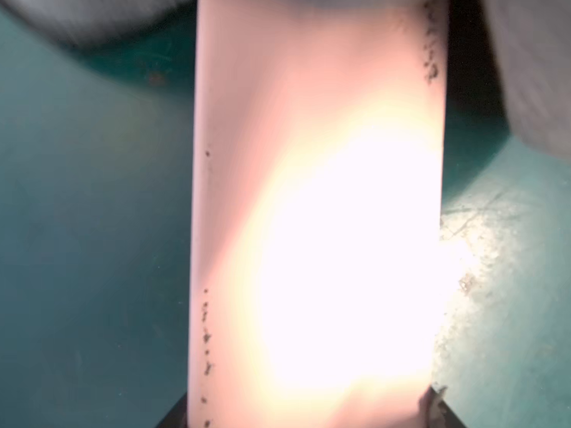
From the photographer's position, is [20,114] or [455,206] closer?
[455,206]

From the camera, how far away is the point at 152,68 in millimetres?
107

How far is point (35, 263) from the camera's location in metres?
0.117

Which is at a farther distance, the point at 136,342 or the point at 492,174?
the point at 136,342

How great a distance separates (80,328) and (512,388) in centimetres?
17.4

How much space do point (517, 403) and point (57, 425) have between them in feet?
0.614

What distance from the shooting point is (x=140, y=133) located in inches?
4.26

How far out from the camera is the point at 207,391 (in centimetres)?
7.4

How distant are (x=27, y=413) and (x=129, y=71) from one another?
5.53 inches

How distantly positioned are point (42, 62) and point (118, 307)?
0.319 ft

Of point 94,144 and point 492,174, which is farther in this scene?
point 94,144

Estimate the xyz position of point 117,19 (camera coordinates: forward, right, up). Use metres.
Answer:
(0.108, -0.065, 0.071)

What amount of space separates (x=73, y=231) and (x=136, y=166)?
1.45 inches

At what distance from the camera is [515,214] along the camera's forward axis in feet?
0.292

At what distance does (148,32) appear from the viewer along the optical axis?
0.351ft

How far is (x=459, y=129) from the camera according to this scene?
9.2 cm

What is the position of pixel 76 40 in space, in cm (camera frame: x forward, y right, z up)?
(11.1, -8.2, 6.5)

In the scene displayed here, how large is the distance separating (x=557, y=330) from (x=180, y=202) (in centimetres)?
15.3

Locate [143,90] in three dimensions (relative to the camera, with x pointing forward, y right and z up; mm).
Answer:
(108, -55, 46)

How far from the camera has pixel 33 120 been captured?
0.115 m

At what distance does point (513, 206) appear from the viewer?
0.293ft
